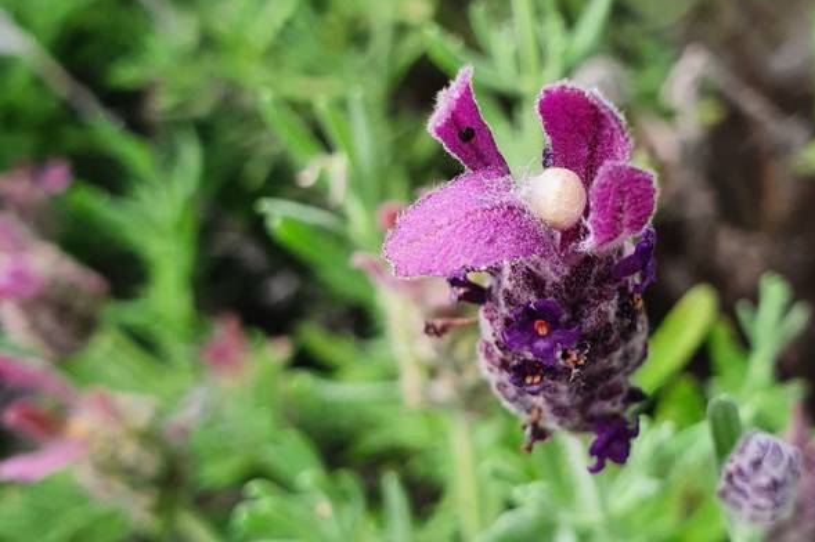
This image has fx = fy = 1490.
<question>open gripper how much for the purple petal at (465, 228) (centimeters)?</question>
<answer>0.7 cm</answer>
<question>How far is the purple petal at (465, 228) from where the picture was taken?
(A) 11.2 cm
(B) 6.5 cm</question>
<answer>(A)</answer>
